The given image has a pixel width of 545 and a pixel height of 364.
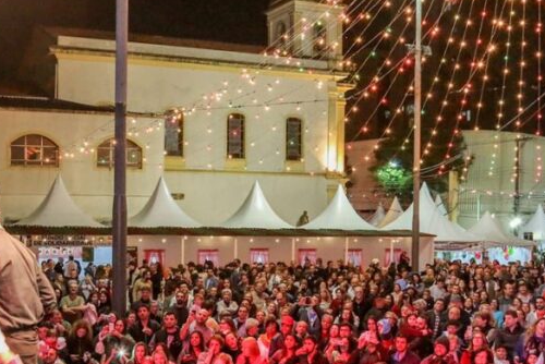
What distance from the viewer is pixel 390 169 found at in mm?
46278

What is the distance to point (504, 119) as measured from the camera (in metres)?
55.9

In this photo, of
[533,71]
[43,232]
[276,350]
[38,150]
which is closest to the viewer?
[276,350]

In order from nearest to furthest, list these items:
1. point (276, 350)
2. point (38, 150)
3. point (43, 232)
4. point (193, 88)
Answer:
point (276, 350) < point (43, 232) < point (38, 150) < point (193, 88)

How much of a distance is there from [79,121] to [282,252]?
337 inches

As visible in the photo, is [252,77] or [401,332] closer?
[401,332]

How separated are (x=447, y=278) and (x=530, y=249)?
1515 centimetres

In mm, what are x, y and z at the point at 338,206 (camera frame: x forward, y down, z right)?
(26045, 862, 2227)

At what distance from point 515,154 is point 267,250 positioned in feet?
82.8

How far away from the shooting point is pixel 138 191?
93.6 feet

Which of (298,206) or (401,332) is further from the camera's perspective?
(298,206)

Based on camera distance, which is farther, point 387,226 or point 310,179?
point 310,179

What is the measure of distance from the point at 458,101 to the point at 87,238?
38.5 m

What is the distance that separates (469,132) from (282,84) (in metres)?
16.6

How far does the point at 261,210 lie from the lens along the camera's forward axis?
79.8 ft

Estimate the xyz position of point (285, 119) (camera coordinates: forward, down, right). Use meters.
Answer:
(34.08, -2.79, 0.51)

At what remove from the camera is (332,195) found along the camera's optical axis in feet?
116

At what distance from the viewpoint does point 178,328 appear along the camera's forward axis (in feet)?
37.6

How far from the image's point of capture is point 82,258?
2221 centimetres

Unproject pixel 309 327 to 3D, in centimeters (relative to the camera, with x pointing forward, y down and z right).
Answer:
(1124, 220, 54)

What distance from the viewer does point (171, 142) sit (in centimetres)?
3161

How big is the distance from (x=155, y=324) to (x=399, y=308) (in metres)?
4.30

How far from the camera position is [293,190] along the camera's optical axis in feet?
112
